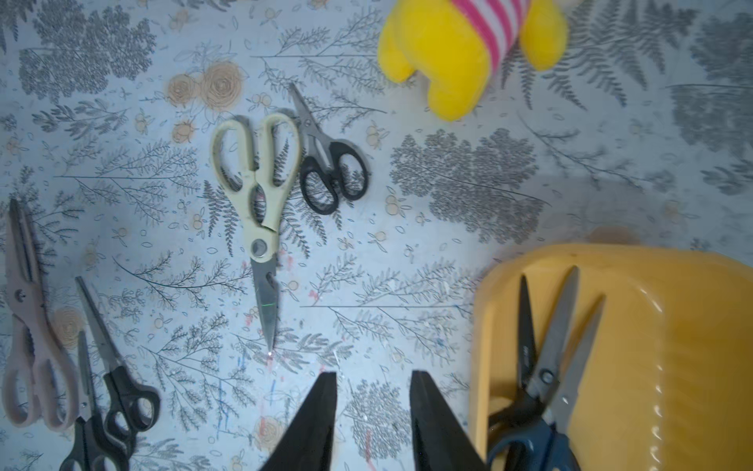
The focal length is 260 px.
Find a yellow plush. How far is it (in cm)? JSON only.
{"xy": [451, 40], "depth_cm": 15.8}
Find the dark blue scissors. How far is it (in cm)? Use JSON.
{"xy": [526, 427], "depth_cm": 18.0}
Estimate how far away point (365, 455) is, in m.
0.22
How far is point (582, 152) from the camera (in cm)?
21.3
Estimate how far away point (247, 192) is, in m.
0.23
